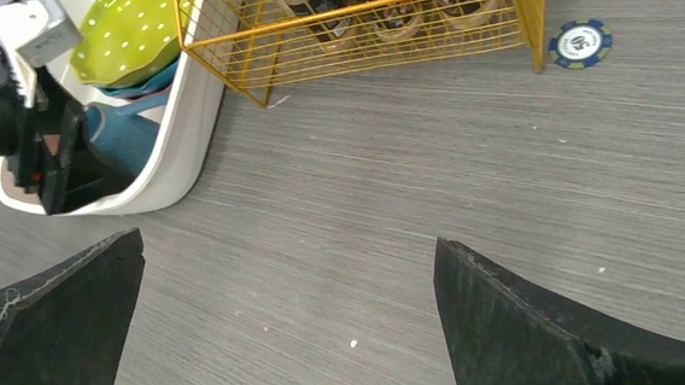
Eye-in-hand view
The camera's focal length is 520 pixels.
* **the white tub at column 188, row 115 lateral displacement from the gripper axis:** 10 centimetres to the left
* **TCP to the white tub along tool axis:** 28 centimetres
